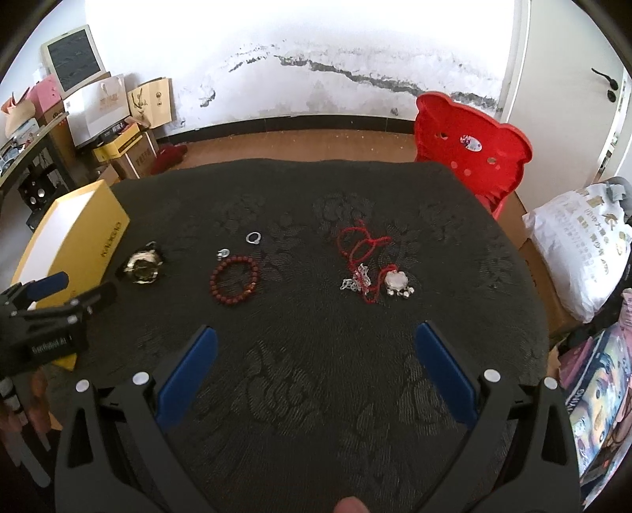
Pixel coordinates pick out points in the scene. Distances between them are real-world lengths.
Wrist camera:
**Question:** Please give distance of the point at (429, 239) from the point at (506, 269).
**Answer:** 13.5 centimeters

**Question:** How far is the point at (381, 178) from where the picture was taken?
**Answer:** 39.6 centimeters

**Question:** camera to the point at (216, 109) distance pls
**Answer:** 131.7 centimeters

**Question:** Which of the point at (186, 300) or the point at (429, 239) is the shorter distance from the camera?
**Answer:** The point at (186, 300)

